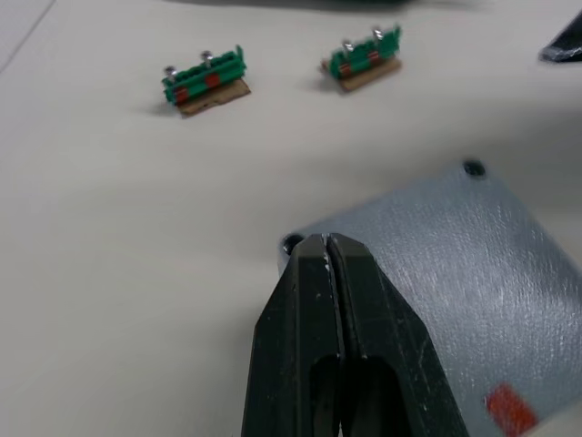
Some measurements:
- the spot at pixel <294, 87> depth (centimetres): 21.4
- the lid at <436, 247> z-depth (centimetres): 10.5
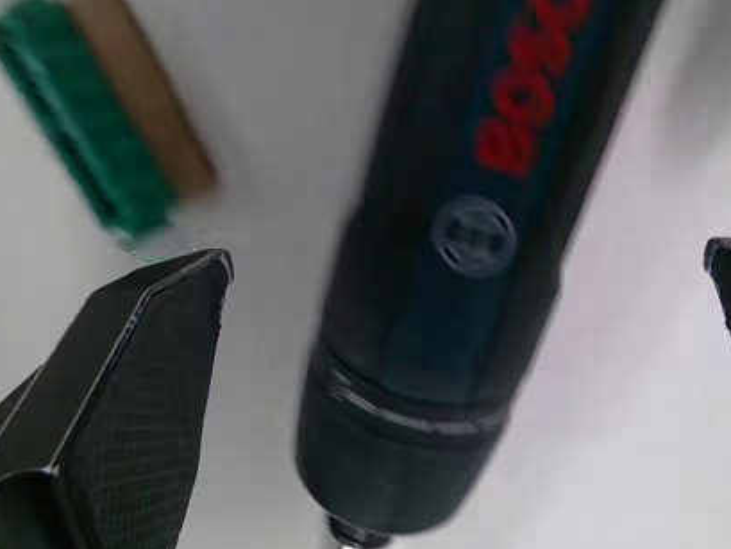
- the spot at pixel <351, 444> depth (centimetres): 11.4
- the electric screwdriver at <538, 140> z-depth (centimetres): 9.1
